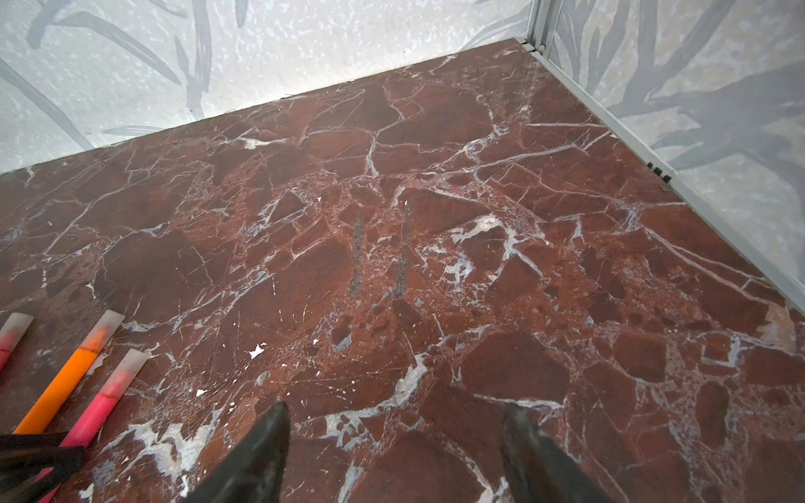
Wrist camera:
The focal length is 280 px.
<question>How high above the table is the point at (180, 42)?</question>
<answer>It's 86 mm up.</answer>
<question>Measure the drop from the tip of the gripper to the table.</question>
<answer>The drop is 121 mm.</answer>
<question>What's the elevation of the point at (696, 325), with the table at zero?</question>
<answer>It's 0 mm up.</answer>
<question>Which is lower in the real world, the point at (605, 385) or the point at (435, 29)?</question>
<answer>It's the point at (605, 385).</answer>
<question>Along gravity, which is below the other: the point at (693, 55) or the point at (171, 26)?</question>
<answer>The point at (693, 55) is lower.</answer>
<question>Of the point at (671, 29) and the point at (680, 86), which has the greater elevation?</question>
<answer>It's the point at (671, 29).</answer>
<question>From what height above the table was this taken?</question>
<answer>The camera is at 226 mm.</answer>
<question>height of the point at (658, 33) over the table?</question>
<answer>It's 48 mm up.</answer>
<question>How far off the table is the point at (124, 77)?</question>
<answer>Its height is 65 mm.</answer>
